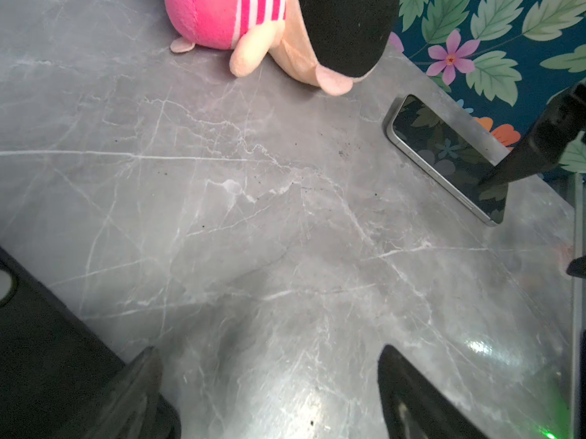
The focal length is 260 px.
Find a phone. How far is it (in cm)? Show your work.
Position in the image: (421, 135)
Edge pixels: (395, 111), (504, 206)
Apparent size = sqrt((504 - 395)**2 + (206 - 111)**2) = 145 px
Actual size ~ 14.9 cm
Distance from the camera = focal length * actual size / apparent size = 260 * 14.9 / 145 = 26.7 cm
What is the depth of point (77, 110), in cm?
17.2
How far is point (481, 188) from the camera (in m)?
0.27
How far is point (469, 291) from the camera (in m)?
0.22
